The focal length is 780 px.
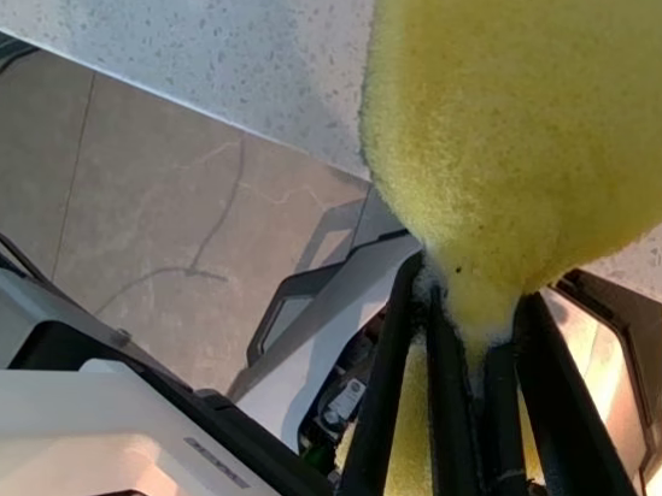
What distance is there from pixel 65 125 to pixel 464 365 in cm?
167.2

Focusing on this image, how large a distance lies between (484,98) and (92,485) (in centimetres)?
31.6

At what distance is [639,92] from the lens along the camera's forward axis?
0.351 ft

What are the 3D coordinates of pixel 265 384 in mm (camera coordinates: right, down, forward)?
(-97, 203, 1144)

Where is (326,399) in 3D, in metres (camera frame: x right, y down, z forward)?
(-0.008, 0.218, 1.104)

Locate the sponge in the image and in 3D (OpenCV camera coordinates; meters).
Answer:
(543, 76), at (0.028, -0.023, 0.105)

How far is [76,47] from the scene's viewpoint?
0.407 metres

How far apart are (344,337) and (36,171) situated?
3.038 ft

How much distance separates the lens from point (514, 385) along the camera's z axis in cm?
9.5

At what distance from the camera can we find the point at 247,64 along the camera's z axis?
0.359 metres

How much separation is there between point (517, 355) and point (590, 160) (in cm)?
2.9

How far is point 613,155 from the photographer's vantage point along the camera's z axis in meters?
0.106

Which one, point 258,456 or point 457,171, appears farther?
point 258,456

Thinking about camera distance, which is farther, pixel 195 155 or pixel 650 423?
pixel 195 155

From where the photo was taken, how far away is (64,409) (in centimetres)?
34.2

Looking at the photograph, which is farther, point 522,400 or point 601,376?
point 601,376

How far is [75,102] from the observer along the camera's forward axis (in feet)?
5.361

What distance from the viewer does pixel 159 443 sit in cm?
37.9
